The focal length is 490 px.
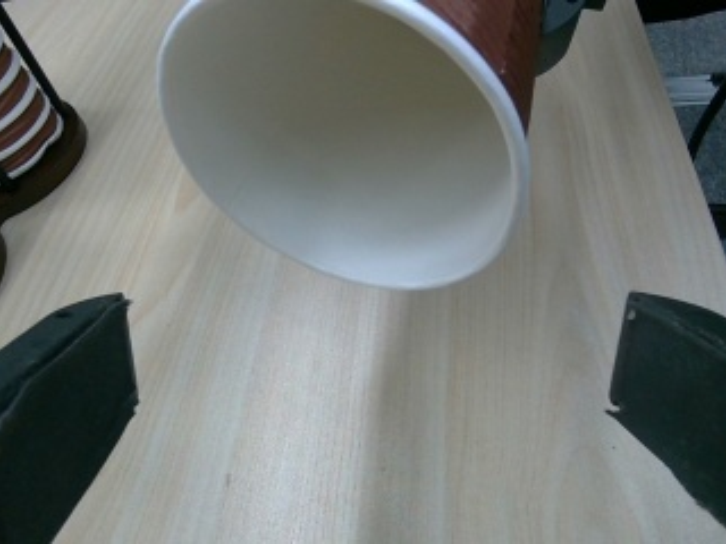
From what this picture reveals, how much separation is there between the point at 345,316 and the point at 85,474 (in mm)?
150

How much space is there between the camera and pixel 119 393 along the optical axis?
3.04 inches

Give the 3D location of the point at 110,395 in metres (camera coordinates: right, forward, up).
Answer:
(-0.040, 0.075, -0.020)

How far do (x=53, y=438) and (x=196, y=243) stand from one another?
0.645 ft

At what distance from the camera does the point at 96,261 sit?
25.2cm

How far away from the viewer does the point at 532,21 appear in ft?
0.354

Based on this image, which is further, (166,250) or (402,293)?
(166,250)

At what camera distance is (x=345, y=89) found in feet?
0.400

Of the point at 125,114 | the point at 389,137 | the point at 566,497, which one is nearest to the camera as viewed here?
the point at 389,137

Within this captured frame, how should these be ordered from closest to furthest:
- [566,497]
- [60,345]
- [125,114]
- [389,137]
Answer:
[60,345] → [389,137] → [566,497] → [125,114]

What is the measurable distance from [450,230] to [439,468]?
0.097 metres

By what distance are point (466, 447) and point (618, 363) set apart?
0.352ft

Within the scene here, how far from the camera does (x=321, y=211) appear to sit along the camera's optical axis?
0.446ft

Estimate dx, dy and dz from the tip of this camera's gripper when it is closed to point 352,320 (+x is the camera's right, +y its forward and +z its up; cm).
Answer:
(-0.7, 10.0, -1.4)

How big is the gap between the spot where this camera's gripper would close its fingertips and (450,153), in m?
0.041

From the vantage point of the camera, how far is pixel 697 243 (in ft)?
0.705

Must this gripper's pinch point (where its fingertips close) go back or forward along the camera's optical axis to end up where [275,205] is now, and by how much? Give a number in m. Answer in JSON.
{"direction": "forward", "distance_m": 0.020}

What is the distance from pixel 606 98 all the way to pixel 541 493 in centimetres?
20.9

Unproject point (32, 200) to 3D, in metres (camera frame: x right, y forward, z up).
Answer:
(-0.197, 0.281, 0.043)

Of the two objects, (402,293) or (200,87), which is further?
(402,293)

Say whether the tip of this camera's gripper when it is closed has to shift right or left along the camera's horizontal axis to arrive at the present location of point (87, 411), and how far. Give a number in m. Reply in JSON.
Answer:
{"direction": "left", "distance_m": 0.043}

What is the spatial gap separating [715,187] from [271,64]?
1134 millimetres

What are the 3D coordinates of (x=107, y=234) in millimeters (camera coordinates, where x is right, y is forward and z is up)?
(-140, 262, 21)

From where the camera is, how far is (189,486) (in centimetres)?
18.2

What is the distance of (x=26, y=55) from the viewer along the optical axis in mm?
276

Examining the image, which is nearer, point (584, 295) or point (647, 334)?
point (647, 334)

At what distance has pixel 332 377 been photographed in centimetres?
20.0
